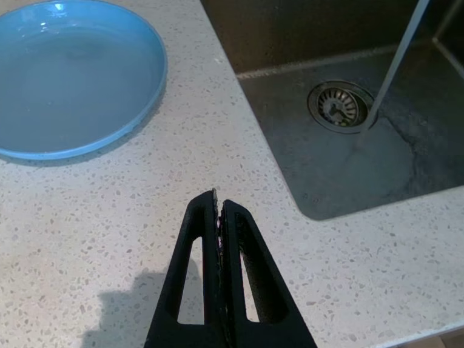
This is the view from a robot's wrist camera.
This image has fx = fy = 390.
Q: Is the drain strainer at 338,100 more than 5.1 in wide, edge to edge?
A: no
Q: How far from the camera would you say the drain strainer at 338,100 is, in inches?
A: roughly 25.7 in
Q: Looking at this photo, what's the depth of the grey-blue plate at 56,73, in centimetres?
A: roughly 37.9 cm
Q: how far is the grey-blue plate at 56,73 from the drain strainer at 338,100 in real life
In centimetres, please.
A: roughly 48.0 cm
